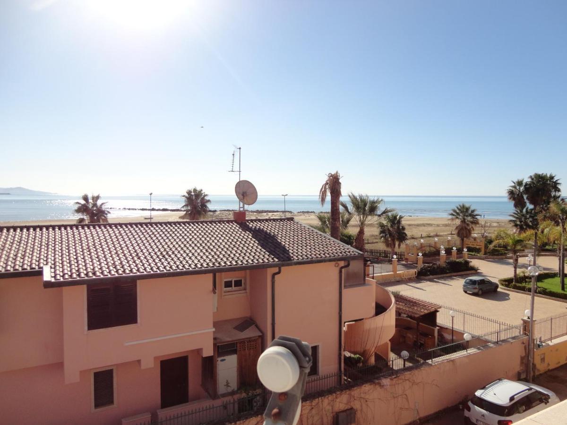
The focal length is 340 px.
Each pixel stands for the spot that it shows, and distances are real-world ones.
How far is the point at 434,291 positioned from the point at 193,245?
816 inches

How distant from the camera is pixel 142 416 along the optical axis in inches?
381

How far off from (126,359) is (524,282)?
29411 mm

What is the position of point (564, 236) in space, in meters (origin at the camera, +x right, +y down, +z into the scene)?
(20.79, 1.76, 25.41)

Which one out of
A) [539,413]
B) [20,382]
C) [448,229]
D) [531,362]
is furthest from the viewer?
[448,229]

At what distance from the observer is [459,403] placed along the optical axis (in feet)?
43.5

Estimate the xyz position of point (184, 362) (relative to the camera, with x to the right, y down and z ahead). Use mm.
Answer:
(-3142, 4785, 10969)

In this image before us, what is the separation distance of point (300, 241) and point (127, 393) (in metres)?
7.17

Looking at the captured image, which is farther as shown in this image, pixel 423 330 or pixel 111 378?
pixel 423 330

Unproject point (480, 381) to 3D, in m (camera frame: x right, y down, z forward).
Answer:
(7.94, 6.84, 13.88)

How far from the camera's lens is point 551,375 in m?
15.4

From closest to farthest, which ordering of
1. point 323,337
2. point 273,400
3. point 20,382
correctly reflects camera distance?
point 273,400 < point 20,382 < point 323,337

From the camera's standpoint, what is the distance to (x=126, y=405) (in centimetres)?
996

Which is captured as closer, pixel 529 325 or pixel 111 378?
pixel 111 378

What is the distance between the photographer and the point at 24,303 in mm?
8539

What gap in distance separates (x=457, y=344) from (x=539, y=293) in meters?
15.7

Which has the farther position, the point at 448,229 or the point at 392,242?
the point at 448,229

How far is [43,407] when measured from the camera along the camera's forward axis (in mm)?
9070

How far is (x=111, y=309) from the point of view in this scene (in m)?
9.07

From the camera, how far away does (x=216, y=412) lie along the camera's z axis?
993cm

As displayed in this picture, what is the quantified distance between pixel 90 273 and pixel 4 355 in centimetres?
277

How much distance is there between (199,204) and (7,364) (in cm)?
3030

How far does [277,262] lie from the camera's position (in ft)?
34.3
